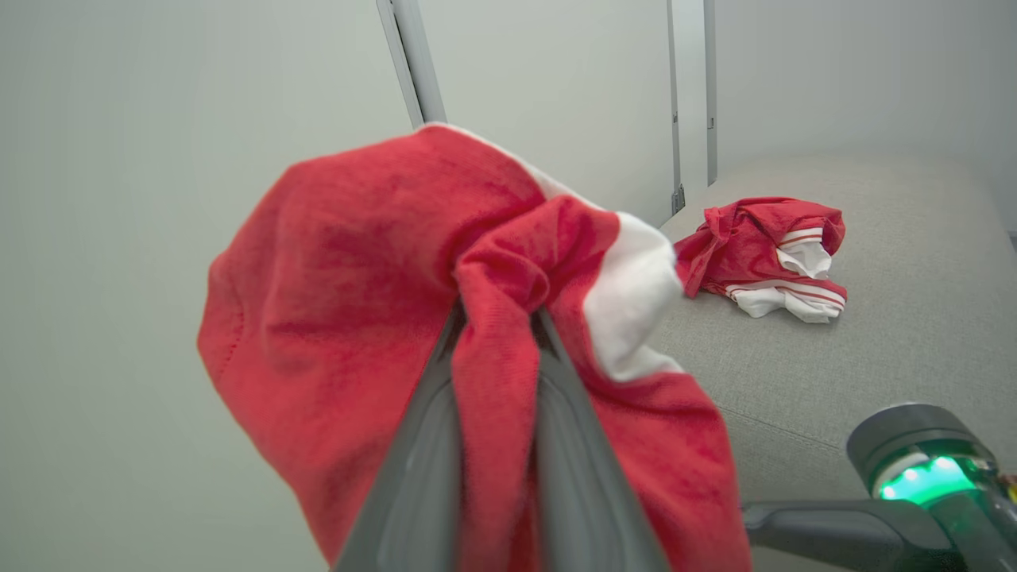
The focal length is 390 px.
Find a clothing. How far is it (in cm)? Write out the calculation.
Location: (757, 253)
Edges: (756, 317), (767, 197)
Span in the image = sqrt((767 - 756)^2 + (317 - 197)^2) = 121 px
Real span ≈ 15.4 cm
Depth = focal length * real span / span in the image = 390 * 15.4 / 121 = 49.6 cm
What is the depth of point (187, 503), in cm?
46.3
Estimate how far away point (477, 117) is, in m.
0.733
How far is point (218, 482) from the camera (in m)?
0.488
